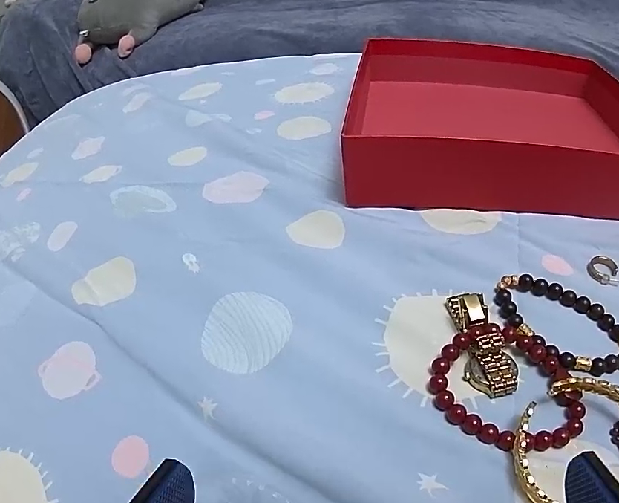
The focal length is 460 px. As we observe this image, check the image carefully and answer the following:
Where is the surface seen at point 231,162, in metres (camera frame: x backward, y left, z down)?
(-0.348, 0.061, -0.070)

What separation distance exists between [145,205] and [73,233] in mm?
59

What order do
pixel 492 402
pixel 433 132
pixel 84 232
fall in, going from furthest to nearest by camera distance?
pixel 433 132, pixel 84 232, pixel 492 402

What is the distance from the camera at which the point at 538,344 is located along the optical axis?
0.593 ft

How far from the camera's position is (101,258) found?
0.276 metres

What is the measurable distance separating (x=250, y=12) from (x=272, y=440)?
3.913 ft

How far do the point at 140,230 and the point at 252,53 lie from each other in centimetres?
79.0

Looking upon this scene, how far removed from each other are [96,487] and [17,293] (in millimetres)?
168

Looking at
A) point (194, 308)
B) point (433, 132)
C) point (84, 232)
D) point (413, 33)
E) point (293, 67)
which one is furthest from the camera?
point (413, 33)

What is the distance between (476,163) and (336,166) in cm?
10.7

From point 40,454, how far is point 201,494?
87mm

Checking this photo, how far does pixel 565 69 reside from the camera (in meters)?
0.399

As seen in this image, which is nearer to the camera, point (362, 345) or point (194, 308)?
point (362, 345)

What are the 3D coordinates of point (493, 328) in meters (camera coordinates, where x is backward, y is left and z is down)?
(-0.185, -0.080, 0.032)

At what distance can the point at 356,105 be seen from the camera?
1.073 ft

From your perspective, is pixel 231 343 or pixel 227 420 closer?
pixel 227 420

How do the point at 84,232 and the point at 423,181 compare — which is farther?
the point at 84,232

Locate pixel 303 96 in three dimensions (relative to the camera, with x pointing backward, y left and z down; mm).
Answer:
(-446, 10, -157)

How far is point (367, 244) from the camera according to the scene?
0.826 feet

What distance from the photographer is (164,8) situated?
1075mm

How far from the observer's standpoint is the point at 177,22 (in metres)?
1.120

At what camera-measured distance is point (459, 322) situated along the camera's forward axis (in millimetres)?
197

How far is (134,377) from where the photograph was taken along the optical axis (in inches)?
7.88
